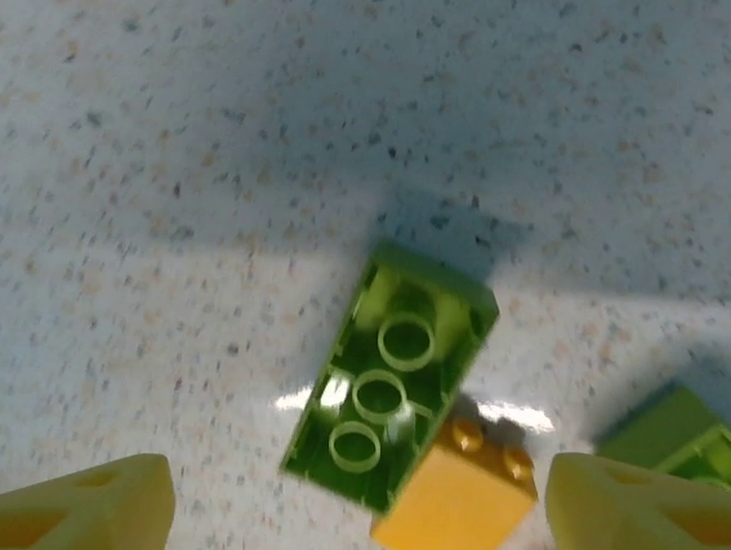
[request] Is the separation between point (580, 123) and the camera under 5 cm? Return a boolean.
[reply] False
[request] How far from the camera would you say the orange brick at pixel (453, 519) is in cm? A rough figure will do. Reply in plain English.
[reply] It's about 14 cm away.
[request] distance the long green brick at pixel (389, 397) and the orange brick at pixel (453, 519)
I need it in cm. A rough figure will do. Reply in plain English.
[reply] Somewhere around 4 cm.
